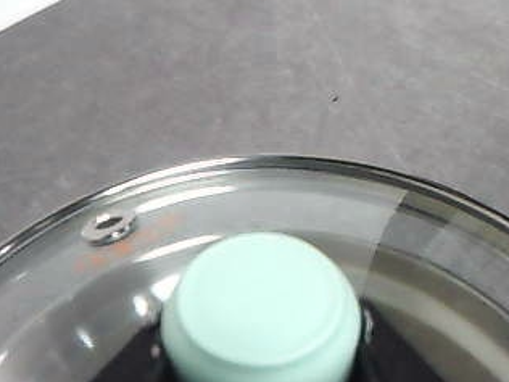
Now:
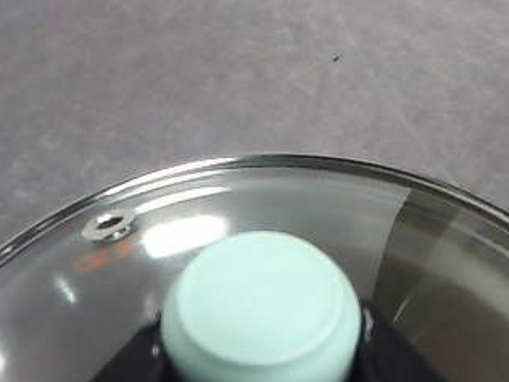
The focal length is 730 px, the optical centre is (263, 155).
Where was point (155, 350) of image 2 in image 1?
on the gripper
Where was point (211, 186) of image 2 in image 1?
moved
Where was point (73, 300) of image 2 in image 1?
moved
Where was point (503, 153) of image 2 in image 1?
[492, 190]
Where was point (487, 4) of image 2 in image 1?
[478, 44]
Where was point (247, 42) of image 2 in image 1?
[251, 83]
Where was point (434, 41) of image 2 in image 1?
[428, 81]
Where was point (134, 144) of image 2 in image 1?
hidden
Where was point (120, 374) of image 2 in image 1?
on the gripper
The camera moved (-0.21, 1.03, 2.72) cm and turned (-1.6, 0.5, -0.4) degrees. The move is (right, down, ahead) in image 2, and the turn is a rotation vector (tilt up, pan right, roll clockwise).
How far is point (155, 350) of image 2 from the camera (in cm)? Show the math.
Same point in image 1: it moves with the camera, so can't triangulate
Depth by eye ≈ 10.3 cm
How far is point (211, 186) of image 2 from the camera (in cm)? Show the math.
Same point in image 1: it moved, so can't triangulate
Depth by eye ≈ 18.1 cm
